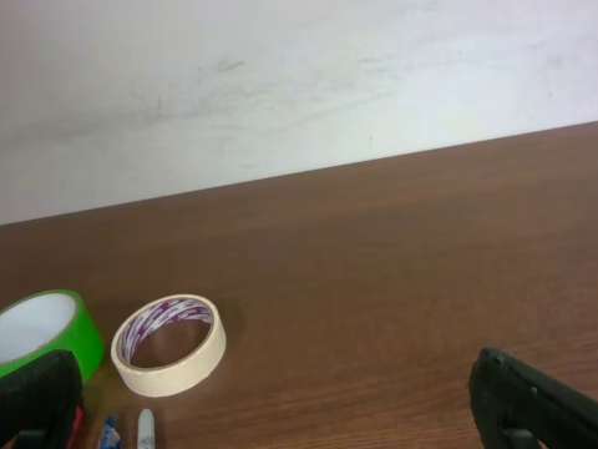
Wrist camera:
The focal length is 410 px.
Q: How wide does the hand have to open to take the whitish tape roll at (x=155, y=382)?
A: approximately 84 mm
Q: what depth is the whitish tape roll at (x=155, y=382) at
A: approximately 298 mm
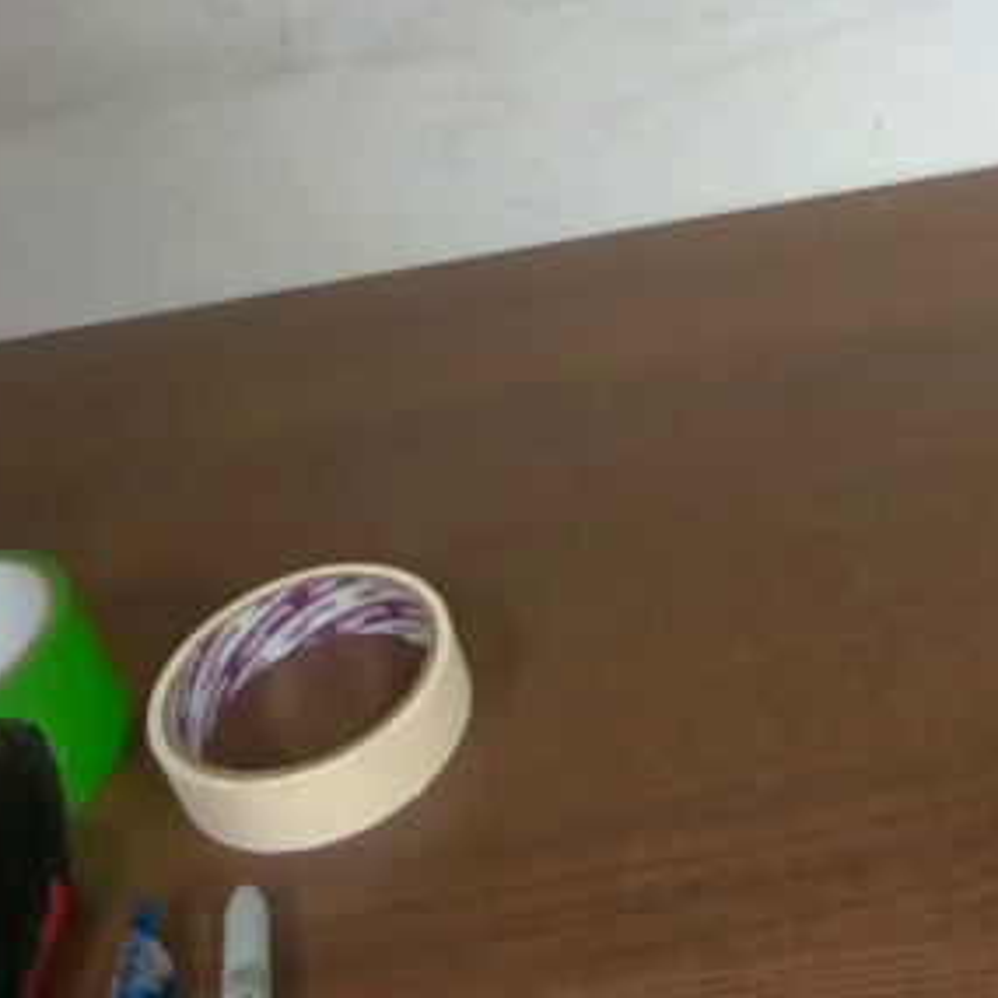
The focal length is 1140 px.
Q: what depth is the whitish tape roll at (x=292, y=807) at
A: approximately 298 mm
